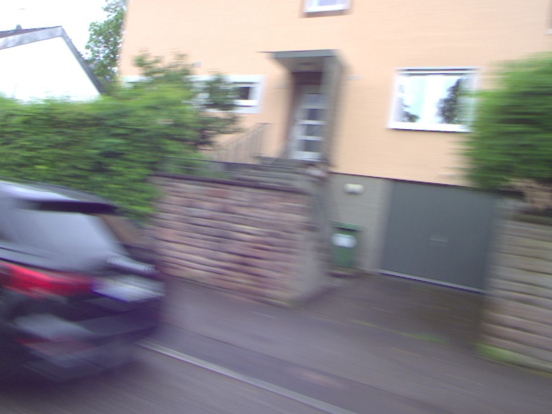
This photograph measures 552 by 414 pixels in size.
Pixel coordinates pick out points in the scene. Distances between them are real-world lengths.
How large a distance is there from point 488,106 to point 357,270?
585 centimetres

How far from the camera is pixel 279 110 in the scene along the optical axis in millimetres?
12930

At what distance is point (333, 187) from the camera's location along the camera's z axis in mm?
12206

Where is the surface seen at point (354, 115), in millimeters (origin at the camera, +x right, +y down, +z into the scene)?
(1937, -2208, 12120)

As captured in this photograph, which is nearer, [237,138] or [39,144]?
[39,144]

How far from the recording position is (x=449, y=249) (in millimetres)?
11142

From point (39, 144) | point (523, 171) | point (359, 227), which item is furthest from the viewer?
point (359, 227)

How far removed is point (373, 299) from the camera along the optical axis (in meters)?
8.96

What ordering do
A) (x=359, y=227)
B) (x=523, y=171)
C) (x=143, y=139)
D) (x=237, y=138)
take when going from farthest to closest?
(x=237, y=138)
(x=359, y=227)
(x=143, y=139)
(x=523, y=171)

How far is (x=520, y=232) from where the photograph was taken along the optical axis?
610 centimetres

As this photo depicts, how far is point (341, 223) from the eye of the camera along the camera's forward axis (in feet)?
36.8

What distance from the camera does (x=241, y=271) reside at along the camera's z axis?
7.47m

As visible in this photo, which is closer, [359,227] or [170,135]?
[170,135]

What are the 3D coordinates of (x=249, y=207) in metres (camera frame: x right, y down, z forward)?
(-0.44, 0.00, 7.49)

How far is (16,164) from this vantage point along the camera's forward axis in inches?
370

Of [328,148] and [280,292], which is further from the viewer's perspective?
[328,148]

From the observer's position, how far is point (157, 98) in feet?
28.5

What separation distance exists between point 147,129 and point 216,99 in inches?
107

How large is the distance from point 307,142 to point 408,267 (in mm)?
3633

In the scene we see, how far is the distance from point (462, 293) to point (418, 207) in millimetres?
2003

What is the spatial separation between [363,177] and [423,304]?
12.4 feet

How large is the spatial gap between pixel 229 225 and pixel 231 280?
0.86 m

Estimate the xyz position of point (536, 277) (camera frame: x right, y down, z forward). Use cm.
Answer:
(302, 80, 602)
